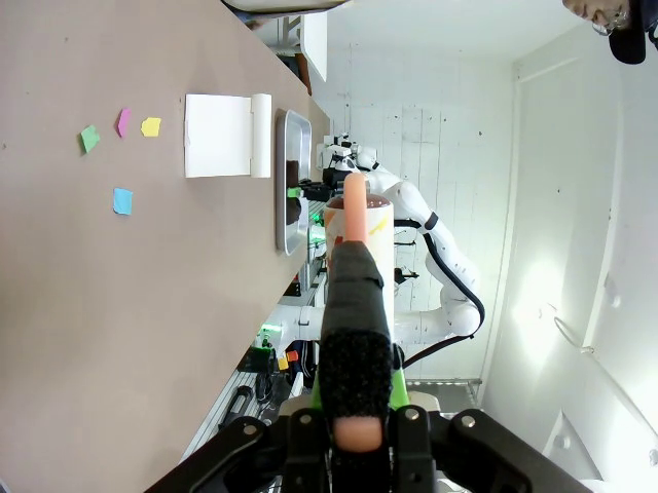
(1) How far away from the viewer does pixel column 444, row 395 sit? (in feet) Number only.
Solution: 13.3
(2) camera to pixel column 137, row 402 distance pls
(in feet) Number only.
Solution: 1.0
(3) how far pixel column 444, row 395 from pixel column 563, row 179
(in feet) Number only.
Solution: 9.2
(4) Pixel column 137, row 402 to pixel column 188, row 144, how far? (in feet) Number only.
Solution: 1.0
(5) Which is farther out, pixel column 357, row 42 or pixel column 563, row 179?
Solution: pixel column 357, row 42
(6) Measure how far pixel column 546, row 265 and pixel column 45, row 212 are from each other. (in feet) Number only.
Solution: 10.8
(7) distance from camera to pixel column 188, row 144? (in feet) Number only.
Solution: 1.3
